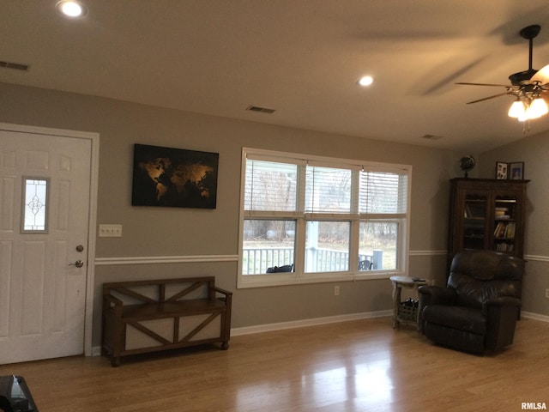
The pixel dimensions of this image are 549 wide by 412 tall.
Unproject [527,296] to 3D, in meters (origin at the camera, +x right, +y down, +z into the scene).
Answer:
(3.55, 1.27, 5.81)

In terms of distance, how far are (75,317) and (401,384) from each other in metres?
2.86

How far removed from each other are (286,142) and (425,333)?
8.47 feet

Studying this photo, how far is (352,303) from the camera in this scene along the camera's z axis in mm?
5332

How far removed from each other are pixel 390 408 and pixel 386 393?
24cm

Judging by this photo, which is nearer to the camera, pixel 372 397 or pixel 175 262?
pixel 372 397

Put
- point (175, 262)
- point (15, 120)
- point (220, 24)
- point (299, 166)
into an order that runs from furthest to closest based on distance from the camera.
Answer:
point (299, 166) > point (175, 262) > point (15, 120) > point (220, 24)

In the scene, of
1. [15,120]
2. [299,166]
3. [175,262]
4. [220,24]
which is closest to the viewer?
[220,24]

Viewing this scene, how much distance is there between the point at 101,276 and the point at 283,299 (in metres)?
2.02

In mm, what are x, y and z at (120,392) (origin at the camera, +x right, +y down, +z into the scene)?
(-1124, 1362, 3016)

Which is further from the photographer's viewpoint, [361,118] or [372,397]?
[361,118]

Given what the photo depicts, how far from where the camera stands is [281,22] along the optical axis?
2855mm

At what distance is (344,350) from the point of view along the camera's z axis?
4145 millimetres

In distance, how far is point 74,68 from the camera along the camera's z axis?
10.6 feet

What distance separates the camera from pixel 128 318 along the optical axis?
347 cm

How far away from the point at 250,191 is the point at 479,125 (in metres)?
3.03

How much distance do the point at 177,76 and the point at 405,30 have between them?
185cm

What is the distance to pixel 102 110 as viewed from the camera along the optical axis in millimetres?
3756

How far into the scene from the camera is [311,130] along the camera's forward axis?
4930 millimetres

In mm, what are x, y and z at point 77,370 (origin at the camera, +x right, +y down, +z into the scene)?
(-1625, 1356, 3410)

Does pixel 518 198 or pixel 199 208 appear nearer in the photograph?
pixel 199 208

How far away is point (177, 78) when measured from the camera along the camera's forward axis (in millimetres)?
3520

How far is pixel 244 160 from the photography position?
177 inches
